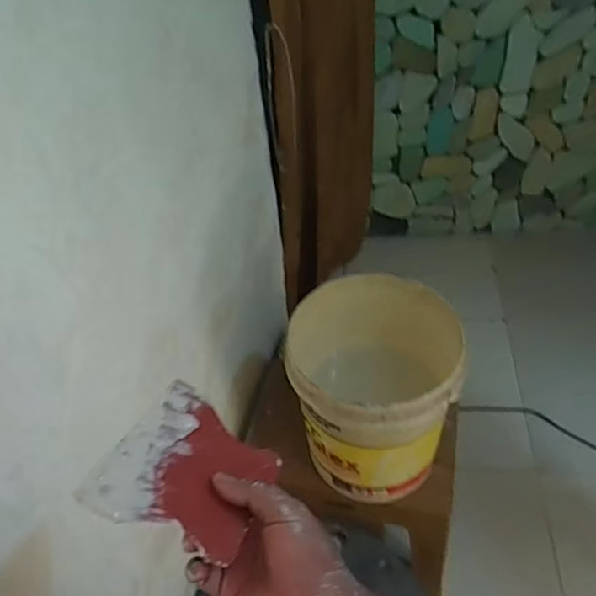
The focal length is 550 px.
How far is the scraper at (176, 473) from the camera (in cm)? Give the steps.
Endpoints: (107, 453), (235, 559)
True span ~ 11.8 cm
Span in pixels = sqrt((235 - 107)**2 + (559 - 453)**2) = 166 px
Distance from the camera = focal length * true span / span in pixels = 550 * 11.8 / 166 = 39.1 cm
